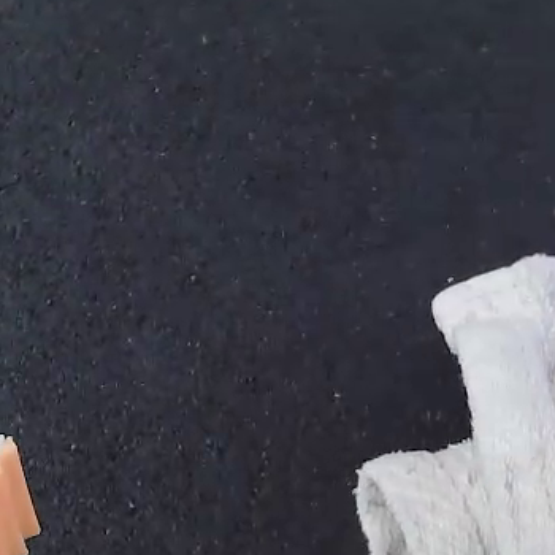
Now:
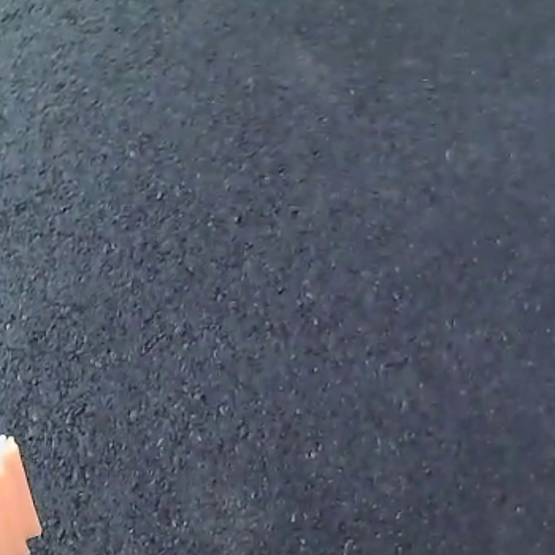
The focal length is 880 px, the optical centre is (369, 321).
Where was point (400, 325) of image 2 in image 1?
[12, 142]
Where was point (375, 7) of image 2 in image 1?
out of view
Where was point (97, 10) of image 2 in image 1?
out of view
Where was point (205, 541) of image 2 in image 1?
out of view
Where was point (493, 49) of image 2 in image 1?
out of view
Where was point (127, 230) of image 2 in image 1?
out of view
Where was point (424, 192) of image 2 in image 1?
out of view
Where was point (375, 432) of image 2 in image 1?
out of view
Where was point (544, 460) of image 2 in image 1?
[188, 267]
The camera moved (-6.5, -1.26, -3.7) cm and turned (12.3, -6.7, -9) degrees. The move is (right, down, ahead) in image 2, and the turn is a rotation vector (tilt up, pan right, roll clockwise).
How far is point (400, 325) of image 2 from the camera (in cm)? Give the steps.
Same point in image 1: (12, 142)
Lens distortion: too large to triangulate
Depth by eye: about 23.7 cm
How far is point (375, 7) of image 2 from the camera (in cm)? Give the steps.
Same point in image 1: out of view, so can't triangulate
Depth by eye: about 28.3 cm
